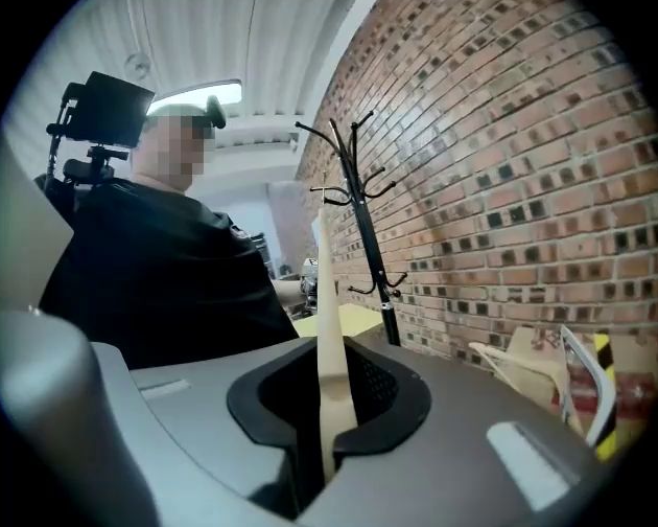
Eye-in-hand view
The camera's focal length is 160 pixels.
Measured from the camera, is the spot at (351, 158) farther than the spot at (425, 331)?
A) Yes
B) No
B)
Determine whether the spot at (296, 151) is positioned at a distance of less than 100 centimeters from the camera.
A) No
B) Yes
A)
So how far away from us is the coat rack near (369, 238) in this picture?
A) 106.1 centimeters
B) 51.2 centimeters
B)
Please report the distance between the lens and the spot at (272, 351).
A) 1.1 centimeters
B) 8.1 centimeters
C) 2.1 centimeters
D) 4.2 centimeters
B)
At what distance from the camera does the spot at (320, 162) appear?
A) 921.9 centimeters
B) 244.2 centimeters
C) 474.4 centimeters
D) 125.7 centimeters
D)
What's the range from the camera to the spot at (225, 200)?
A) 342.7 centimeters
B) 206.3 centimeters
C) 74.8 centimeters
D) 124.2 centimeters
A)
Say the depth of the spot at (222, 150).
A) 102.8 centimeters
B) 70.7 centimeters
C) 149.3 centimeters
D) 217.0 centimeters
C)
